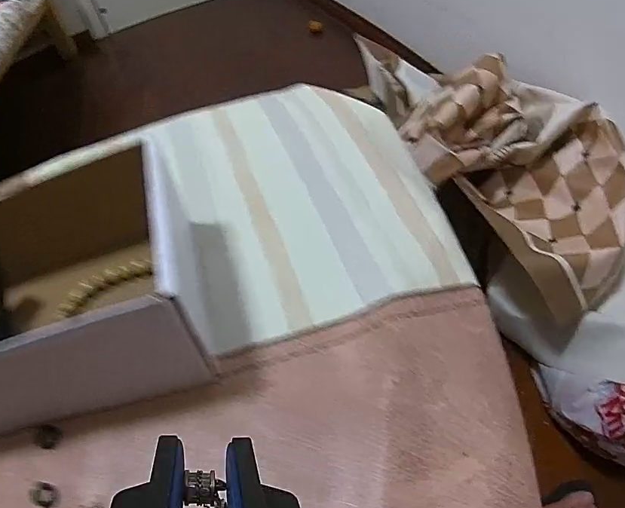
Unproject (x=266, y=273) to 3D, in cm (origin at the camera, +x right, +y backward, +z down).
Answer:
(-2.6, -25.8, 1.1)

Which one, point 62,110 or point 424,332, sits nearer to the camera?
point 424,332

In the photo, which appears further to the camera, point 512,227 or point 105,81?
point 105,81

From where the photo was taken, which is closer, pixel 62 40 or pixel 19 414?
pixel 19 414

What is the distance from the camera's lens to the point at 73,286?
0.266 meters

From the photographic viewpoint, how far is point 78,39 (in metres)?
1.939

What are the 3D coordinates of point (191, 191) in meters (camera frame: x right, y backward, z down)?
(-0.082, -0.313, -0.045)

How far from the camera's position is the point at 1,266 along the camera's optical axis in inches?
10.20

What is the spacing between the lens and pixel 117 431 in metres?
0.199

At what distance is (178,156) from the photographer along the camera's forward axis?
0.343 m

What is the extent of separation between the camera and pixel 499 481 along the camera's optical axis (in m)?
0.173

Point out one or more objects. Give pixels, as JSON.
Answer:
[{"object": "thin silver beaded chain", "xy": [204, 485]}]

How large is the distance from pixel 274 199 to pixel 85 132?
127.1 cm

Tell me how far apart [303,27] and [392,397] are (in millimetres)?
1699

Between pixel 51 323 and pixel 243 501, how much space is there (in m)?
0.216

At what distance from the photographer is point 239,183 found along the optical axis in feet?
1.020

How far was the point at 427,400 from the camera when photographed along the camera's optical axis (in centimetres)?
20.1

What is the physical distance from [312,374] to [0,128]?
1.826 meters
